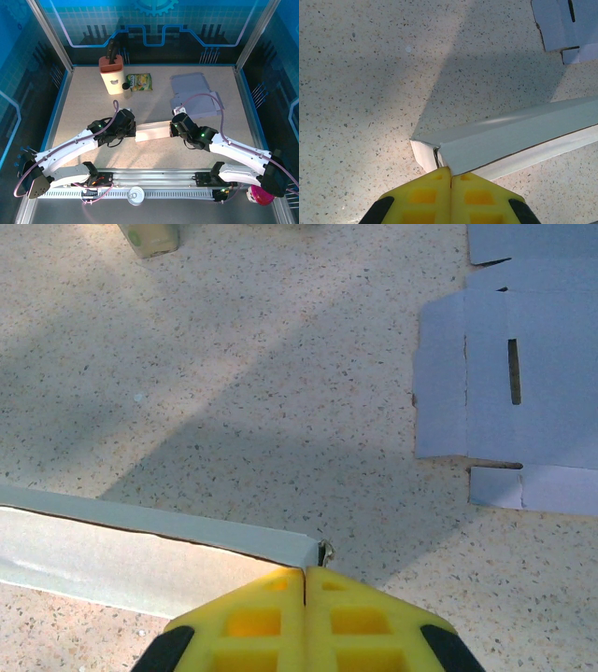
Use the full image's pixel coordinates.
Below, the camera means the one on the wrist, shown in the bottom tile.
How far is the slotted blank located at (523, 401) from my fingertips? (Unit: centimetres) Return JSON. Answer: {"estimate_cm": 21.2}
